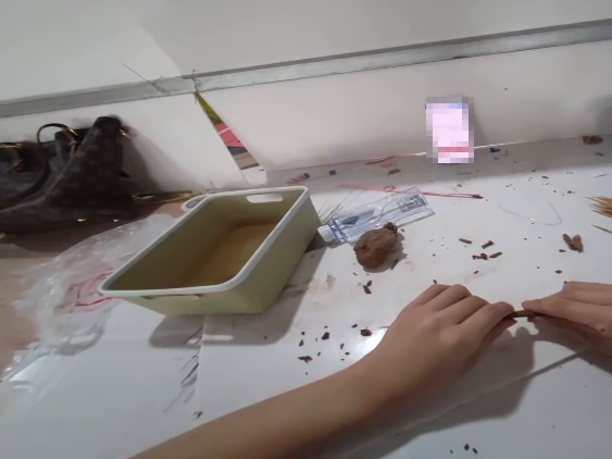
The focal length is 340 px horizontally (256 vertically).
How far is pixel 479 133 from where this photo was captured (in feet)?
2.09

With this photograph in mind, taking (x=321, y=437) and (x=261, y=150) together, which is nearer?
(x=321, y=437)

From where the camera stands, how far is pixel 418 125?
25.59 inches

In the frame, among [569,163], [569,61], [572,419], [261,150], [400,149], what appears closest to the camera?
[572,419]

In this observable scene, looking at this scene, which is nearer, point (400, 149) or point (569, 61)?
point (569, 61)

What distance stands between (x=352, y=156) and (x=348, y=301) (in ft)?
1.60

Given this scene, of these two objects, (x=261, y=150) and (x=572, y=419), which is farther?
(x=261, y=150)

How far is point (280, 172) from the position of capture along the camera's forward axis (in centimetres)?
90.9

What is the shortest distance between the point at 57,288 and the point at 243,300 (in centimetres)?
25.7

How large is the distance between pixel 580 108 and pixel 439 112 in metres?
0.29

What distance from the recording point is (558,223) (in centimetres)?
41.2

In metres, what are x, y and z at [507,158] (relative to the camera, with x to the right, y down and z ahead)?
(0.401, -0.192, 0.594)

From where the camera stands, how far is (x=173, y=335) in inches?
21.32

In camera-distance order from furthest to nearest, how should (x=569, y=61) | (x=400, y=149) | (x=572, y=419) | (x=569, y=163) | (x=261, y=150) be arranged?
(x=261, y=150) → (x=400, y=149) → (x=569, y=163) → (x=569, y=61) → (x=572, y=419)

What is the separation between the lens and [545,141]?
59.2cm

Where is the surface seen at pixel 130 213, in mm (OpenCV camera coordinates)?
(-357, -53, 910)

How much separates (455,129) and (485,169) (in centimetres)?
12.1

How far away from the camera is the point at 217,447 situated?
1.043 ft

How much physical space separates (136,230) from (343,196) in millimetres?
381

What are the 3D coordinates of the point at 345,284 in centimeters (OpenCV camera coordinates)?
(5.5, 9.9, 47.6)

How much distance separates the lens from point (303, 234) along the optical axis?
0.54m

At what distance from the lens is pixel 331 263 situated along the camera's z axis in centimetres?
52.1

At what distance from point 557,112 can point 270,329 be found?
70.7cm
